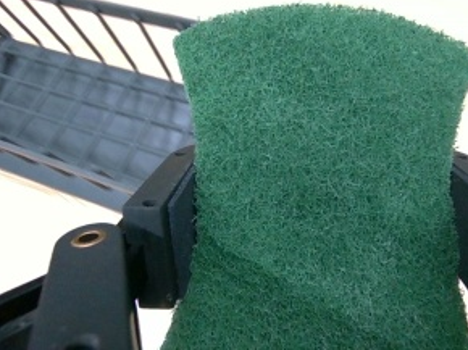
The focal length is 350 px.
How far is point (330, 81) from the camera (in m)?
0.07
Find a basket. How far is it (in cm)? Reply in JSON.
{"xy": [68, 113], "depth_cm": 24.9}
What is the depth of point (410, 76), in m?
0.07
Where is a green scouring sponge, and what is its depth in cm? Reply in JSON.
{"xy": [328, 86], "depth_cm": 6.9}
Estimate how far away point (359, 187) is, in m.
0.07
